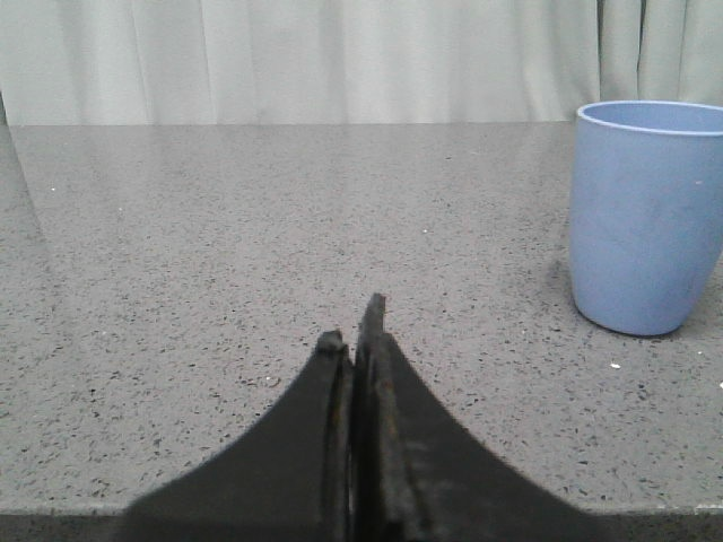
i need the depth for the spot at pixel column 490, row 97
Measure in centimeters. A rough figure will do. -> 76
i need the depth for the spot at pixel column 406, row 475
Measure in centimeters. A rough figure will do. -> 7
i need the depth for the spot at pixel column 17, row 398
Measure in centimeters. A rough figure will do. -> 24
